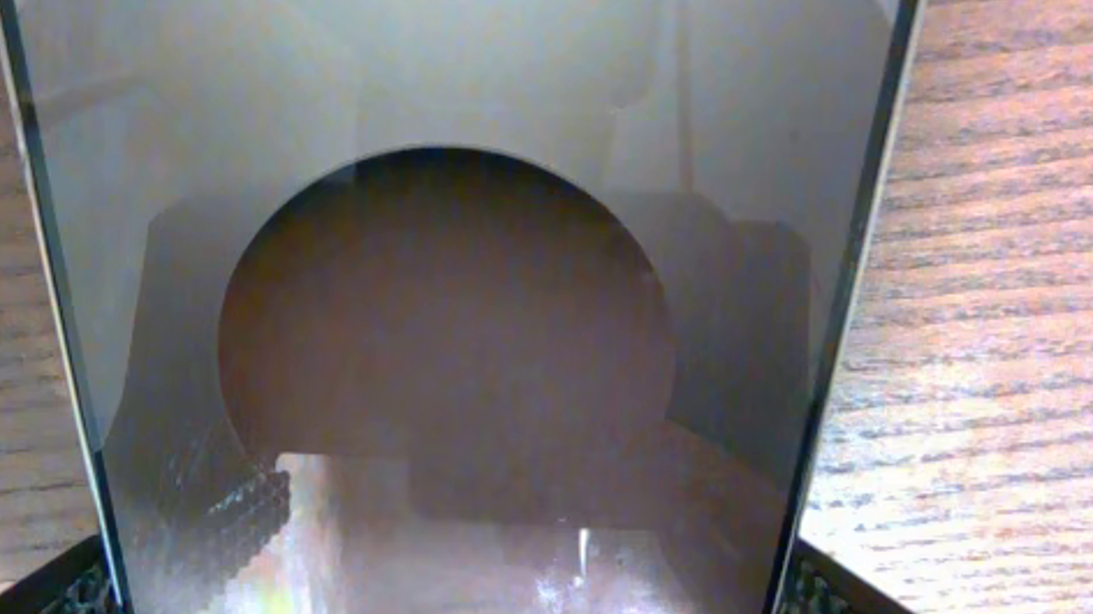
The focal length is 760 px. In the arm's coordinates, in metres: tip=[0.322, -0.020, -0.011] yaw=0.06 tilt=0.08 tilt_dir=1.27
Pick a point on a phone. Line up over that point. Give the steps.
Phone: pixel (455, 142)
Going straight down, the gripper lands at: (440, 581)
Offset right in the picture ~ 0.001 m
Offset up in the picture ~ 0.056 m
Picture right, in the arm's axes = (cos(yaw), sin(yaw)) = (cos(0.06), sin(0.06)) = (0.998, 0.060)
Picture up, in the arm's axes = (-sin(yaw), cos(yaw)) = (-0.060, 0.998)
Move = offset right * picture right + offset up * picture up = 0.001 * (0.998, 0.060) + 0.056 * (-0.060, 0.998) = (-0.002, 0.056) m
Goal = tip + move = (0.322, -0.020) + (-0.002, 0.056) = (0.320, 0.036) m
Distance to move = sqrt((-0.002)**2 + 0.056**2) = 0.056 m
Lined up before the move (within 0.02 m)? 0.056 >= 0.02, so no
